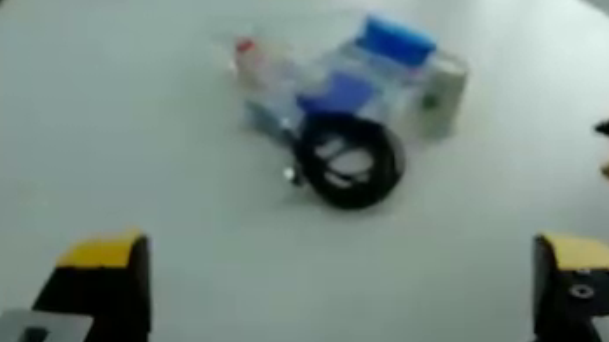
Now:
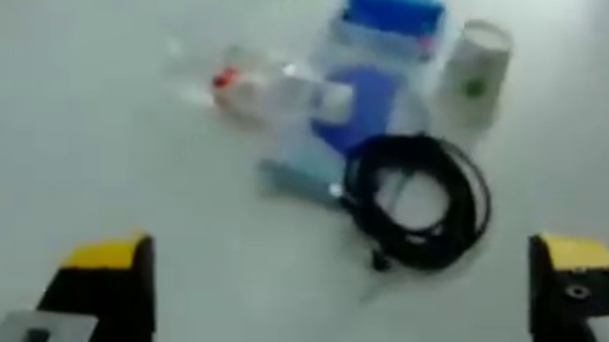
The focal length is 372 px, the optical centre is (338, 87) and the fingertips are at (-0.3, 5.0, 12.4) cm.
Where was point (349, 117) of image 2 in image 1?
[322, 93]
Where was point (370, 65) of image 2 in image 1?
[360, 75]
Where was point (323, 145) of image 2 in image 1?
[298, 110]
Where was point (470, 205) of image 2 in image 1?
[392, 174]
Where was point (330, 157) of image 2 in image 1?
[297, 114]
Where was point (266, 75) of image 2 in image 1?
[274, 54]
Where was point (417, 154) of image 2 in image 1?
[366, 136]
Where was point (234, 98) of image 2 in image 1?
[247, 64]
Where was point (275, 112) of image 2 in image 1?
[271, 81]
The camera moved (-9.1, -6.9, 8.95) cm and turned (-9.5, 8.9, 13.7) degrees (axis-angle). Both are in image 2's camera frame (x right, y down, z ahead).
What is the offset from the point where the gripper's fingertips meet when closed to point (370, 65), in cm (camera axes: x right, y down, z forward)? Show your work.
Same point in image 1: (360, 75)
Lens distortion: small
With the camera's turn undone = (360, 75) rotated by (9.5, -8.9, -13.7) degrees = (291, 15)
Shift in x = 291 − 370 = -79 px
Pixels from centre = 291 − 338 = -47 px
Depth = (focal length × move right − pixels from centre × move ahead) / shift = (372 × (-9.1) − (-47) × 8.95) / (-79) = (-3385.2 − (-420.65)) / (-79) = -2964.55 / (-79) = 37.5 cm
Right of the camera = (x − centre x) × depth / focal length = (370 − 338) × 37.5 / 372 = 3.2 cm
Down from the camera = (y − centre y) × depth / focal length = (65 − 87) × 37.5 / 372 = -2.2 cm
From the fingertips = (right, down, depth) − fingertips = (3.2, -2.2, 37.5) − (-0.3, 5.0, 12.4) = (3.5, -7.2, 25.1) cm
Between the fingers? no
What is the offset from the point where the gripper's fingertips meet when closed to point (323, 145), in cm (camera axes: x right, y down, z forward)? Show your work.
Same point in image 1: (298, 110)
Lens distortion: small
With the camera's turn undone = (298, 110) rotated by (9.5, -8.9, -13.7) degrees = (238, 65)
Shift in x = 238 − 323 = -85 px
Pixels from centre = 238 − 338 = -100 px
Depth = (focal length × move right − pixels from centre × move ahead) / shift = (372 × (-9.1) − (-100) × 8.95) / (-85) = (-3385.2 − (-895)) / (-85) = -2490.2 / (-85) = 29.3 cm
Right of the camera = (x − centre x) × depth / focal length = (323 − 338) × 29.3 / 372 = -1.2 cm
Down from the camera = (y − centre y) × depth / focal length = (145 − 87) × 29.3 / 372 = 4.6 cm
From the fingertips = (right, down, depth) − fingertips = (-1.2, 4.6, 29.3) − (-0.3, 5.0, 12.4) = (-0.9, -0.4, 16.9) cm
Between the fingers? no
